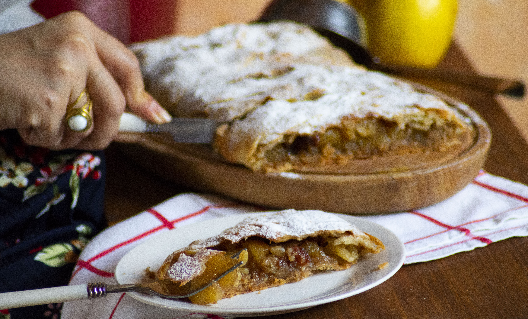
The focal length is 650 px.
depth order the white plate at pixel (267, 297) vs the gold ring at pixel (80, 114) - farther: the gold ring
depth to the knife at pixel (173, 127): 20 inches
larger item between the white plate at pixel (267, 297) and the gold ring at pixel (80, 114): the white plate
